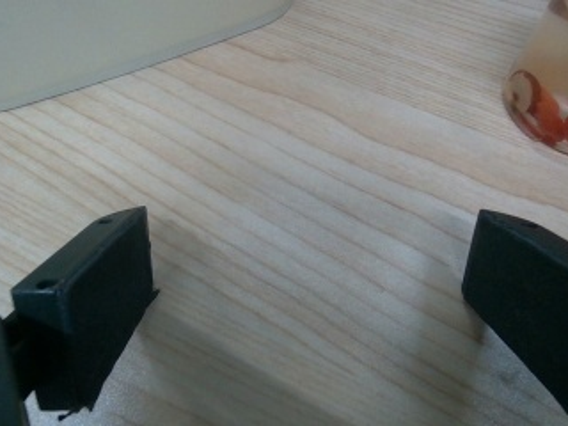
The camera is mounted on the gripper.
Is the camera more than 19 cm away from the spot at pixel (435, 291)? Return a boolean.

false

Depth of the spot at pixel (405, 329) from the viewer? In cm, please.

9.8

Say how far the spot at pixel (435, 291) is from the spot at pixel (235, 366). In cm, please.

5.5

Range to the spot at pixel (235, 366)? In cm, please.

9.3

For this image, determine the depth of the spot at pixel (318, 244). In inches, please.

4.2

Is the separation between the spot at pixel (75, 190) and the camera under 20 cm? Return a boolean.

true

